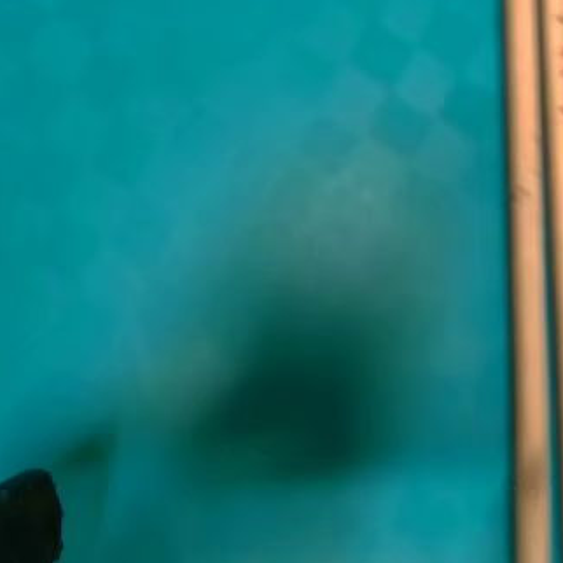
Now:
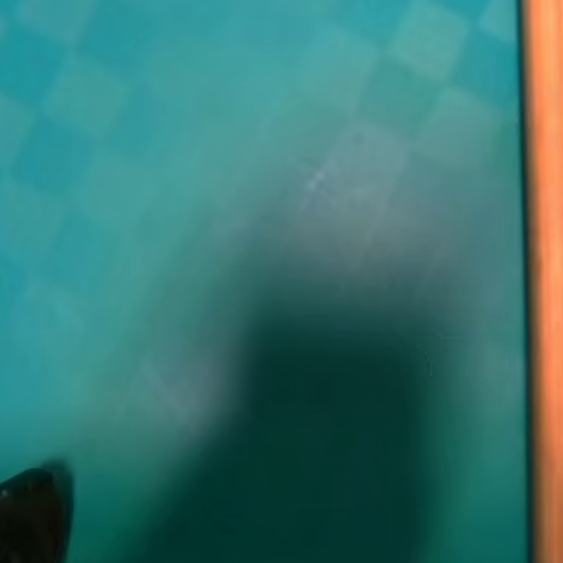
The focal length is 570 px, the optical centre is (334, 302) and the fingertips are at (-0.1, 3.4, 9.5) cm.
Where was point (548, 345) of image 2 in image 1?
[524, 325]
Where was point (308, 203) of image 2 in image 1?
[325, 204]
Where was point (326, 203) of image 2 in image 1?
[339, 206]
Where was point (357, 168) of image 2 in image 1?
[365, 178]
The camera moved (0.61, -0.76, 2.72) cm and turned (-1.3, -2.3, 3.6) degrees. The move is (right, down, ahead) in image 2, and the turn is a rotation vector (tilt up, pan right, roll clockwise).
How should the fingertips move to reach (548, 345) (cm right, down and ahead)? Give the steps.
In image 1: (524, 325)
Lens distortion: small
With the camera's turn undone = (524, 325) rotated by (1.3, 2.3, -3.6) degrees = (550, 299)
Parallax in y = 299 - 345 = -46 px
Pixels from centre = 299 - 302 = -3 px
Depth = (focal length × move down - pixels from centre × move ahead) / parallax = (570 × (-0.76) - (-3) × 2.72) / (-46) = (-433.2 - (-8.16)) / (-46) = -425.04 / (-46) = 9.2 cm
Right of the camera = (x - centre x) × depth / focal length = (548 - 334) × 9.2 / 570 = 3.5 cm
Down from the camera = (y - centre y) × depth / focal length = (345 - 302) × 9.2 / 570 = 0.7 cm
Offset = (right, down, depth) - fingertips = (3.5, 0.7, 9.2) - (-0.1, 3.4, 9.5) = (3.6, -2.7, -0.3) cm
Is that point where the fingertips would close? no
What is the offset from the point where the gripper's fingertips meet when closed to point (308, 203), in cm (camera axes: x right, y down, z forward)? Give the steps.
In image 1: (325, 204)
Lens distortion: small
With the camera's turn undone = (325, 204) rotated by (1.3, 2.3, -3.6) degrees = (341, 191)
Parallax in x = 341 - 308 = 33 px
Pixels from centre = 341 - 334 = 7 px
Depth = (focal length × move right - pixels from centre × move ahead) / parallax = (570 × 0.61 - 7 × 2.72) / 33 = (347.7 - 19.04) / 33 = 328.66 / 33 = 10.0 cm
Right of the camera = (x - centre x) × depth / focal length = (308 - 334) × 10.0 / 570 = -0.5 cm
Down from the camera = (y - centre y) × depth / focal length = (203 - 302) × 10.0 / 570 = -1.7 cm
Offset = (right, down, depth) - fingertips = (-0.5, -1.7, 10.0) - (-0.1, 3.4, 9.5) = (-0.4, -5.1, 0.5) cm
Is that point where the fingertips would close? no
